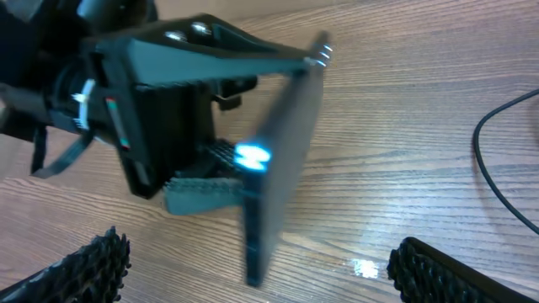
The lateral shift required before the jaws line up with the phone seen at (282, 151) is 0.2 inches to the right.
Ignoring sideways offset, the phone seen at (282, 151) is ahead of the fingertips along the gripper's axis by 0.4 inches.
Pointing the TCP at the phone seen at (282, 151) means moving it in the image up.
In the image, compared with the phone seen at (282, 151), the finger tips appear lower.
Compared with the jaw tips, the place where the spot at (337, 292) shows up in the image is lower.
